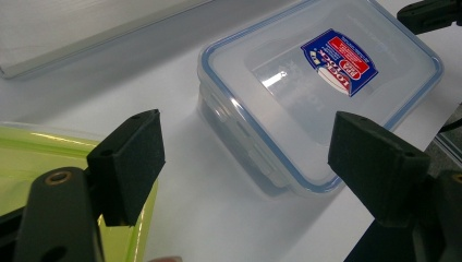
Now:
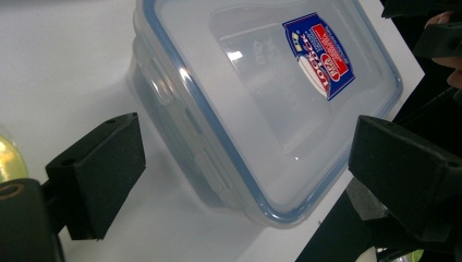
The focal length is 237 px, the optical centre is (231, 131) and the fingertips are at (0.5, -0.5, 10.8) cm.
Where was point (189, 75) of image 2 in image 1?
[238, 103]
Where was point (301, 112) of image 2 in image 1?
[324, 110]
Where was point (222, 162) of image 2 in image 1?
[266, 152]
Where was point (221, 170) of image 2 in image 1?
[267, 159]
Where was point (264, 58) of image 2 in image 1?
[288, 76]
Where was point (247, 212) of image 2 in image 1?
[294, 189]
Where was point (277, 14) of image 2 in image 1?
[295, 40]
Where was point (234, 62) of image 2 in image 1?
[266, 84]
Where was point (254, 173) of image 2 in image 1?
[291, 158]
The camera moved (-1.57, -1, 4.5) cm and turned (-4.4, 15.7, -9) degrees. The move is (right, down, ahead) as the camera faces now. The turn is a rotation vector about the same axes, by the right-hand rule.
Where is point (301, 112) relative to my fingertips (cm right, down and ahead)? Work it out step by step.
Same point in image 1: (324, 110)
Lens distortion: small
Without the rotation = (324, 110) rotated by (4.4, -15.7, 9) degrees = (259, 103)
Parallax in x = 259 - 301 = -42 px
Pixels from centre = 259 - 231 = 28 px
Depth = (focal length * move right - pixels from centre * move ahead) / parallax = (237 * (-1.57) - 28 * 4.5) / (-42) = (-372.09 - 126) / (-42) = -498.09 / (-42) = 11.9 cm
Right of the camera = (x - centre x) * depth / focal length = (301 - 231) * 11.9 / 237 = 3.5 cm
Down from the camera = (y - centre y) * depth / focal length = (112 - 131) * 11.9 / 237 = -1.0 cm
From the fingertips = (right, down, depth) - fingertips = (3.5, -1.0, 11.9) - (0.5, -0.5, 10.8) = (3.0, -0.5, 1.1) cm
Between the fingers? maybe
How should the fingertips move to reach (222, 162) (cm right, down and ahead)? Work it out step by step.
Same point in image 1: (266, 152)
Lens distortion: small
Without the rotation = (266, 152) rotated by (4.4, -15.7, 9) degrees = (199, 134)
Parallax in y = 134 - 162 = -28 px
Pixels from centre = 134 - 131 = 3 px
Depth = (focal length * move down - pixels from centre * move ahead) / parallax = (237 * (-1) - 3 * 4.5) / (-28) = (-237 - 13.5) / (-28) = -250.5 / (-28) = 8.9 cm
Right of the camera = (x - centre x) * depth / focal length = (222 - 231) * 8.9 / 237 = -0.3 cm
Down from the camera = (y - centre y) * depth / focal length = (162 - 131) * 8.9 / 237 = 1.2 cm
From the fingertips = (right, down, depth) - fingertips = (-0.3, 1.2, 8.9) - (0.5, -0.5, 10.8) = (-0.8, 1.7, -1.9) cm
Between the fingers? yes
